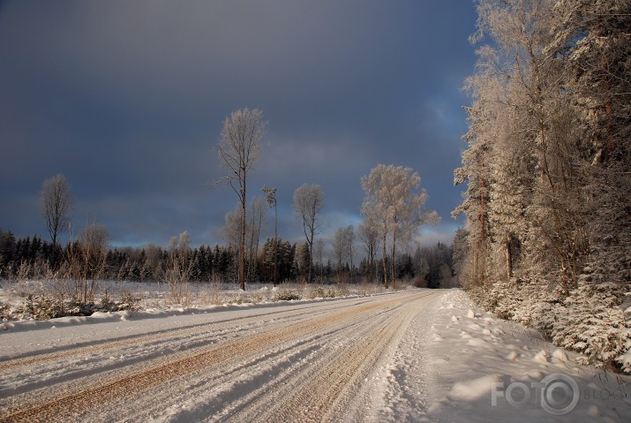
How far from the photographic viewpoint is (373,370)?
4258 mm

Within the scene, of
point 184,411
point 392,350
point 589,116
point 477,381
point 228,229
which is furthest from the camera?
point 228,229

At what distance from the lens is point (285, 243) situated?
218 ft

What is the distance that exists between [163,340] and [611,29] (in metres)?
12.6

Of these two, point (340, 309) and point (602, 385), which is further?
point (340, 309)

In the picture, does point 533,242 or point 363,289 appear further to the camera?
point 363,289

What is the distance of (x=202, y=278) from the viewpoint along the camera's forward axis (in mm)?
50781

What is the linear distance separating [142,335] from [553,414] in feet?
18.8

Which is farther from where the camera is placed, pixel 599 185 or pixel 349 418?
pixel 599 185

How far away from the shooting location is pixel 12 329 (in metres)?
5.71

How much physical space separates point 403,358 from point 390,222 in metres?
32.2

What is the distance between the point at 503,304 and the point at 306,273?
173 feet

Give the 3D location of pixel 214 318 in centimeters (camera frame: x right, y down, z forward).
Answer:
(-260, 273, 815)

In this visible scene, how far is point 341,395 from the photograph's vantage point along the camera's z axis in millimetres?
3281

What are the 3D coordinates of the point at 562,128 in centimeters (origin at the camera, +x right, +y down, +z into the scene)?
(611, -205, 787)

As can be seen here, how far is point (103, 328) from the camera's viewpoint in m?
6.15

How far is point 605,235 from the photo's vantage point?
721cm

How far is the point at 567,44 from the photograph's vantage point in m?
9.34

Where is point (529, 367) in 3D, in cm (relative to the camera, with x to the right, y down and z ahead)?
(309, 226, 461)

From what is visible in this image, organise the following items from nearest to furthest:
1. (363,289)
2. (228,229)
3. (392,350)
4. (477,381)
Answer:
(477,381), (392,350), (363,289), (228,229)

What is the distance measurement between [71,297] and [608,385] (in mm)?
11521

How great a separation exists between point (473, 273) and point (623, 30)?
2069cm

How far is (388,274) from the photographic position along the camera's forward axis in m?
74.9
